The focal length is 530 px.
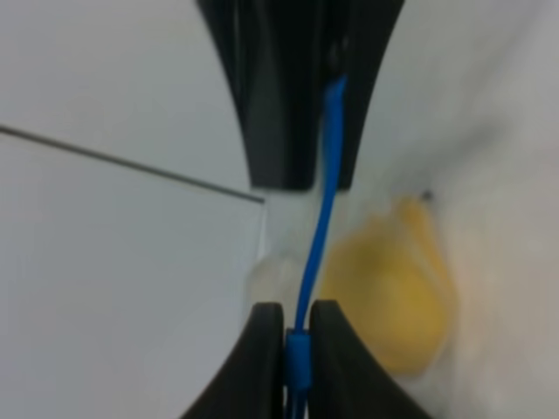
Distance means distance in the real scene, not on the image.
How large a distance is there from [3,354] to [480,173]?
0.353m

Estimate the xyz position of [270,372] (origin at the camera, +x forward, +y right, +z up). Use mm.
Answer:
(91, -2, -27)

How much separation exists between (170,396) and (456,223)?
0.287 meters

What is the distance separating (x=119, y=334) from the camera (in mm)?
434

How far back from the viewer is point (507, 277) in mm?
239

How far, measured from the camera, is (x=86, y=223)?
439mm

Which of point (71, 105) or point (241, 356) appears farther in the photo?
point (71, 105)

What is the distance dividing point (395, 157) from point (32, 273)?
0.288 m

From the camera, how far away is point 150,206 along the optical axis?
0.468 m

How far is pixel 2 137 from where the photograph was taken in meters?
0.423

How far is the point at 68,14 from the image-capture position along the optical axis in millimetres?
461

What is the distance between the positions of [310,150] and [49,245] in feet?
1.204

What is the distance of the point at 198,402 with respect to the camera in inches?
3.23

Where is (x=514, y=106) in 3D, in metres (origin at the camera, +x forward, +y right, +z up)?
(0.261, 0.113, 0.052)

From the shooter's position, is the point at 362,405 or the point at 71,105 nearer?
the point at 362,405

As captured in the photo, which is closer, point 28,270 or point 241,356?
point 241,356

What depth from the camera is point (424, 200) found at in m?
0.305
